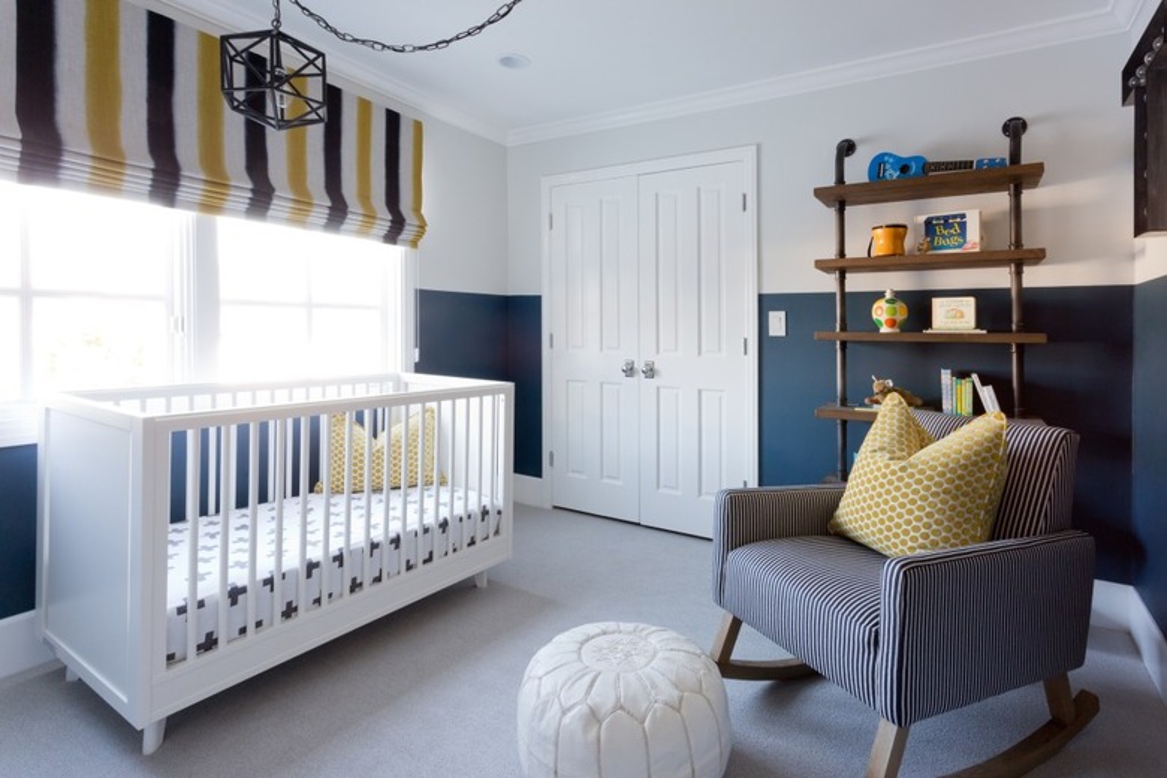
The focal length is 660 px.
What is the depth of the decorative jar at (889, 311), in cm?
273.6
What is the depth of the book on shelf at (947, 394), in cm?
268.0
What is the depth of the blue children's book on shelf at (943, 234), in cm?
262.9
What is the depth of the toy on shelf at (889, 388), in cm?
279.3
